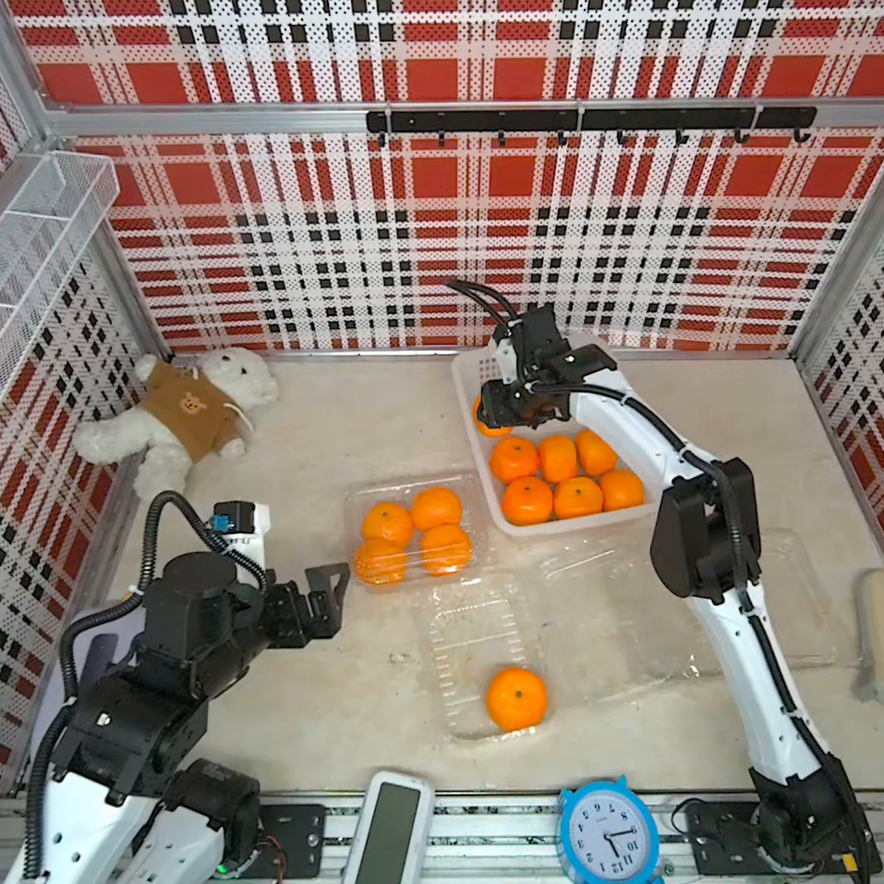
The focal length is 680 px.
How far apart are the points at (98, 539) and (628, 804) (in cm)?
83.9
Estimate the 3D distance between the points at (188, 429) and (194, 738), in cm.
60.8
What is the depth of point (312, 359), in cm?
128.9
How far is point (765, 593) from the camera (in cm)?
67.2
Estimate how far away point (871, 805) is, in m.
0.778
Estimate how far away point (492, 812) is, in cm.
77.9
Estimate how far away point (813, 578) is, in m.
0.943
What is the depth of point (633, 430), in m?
0.705
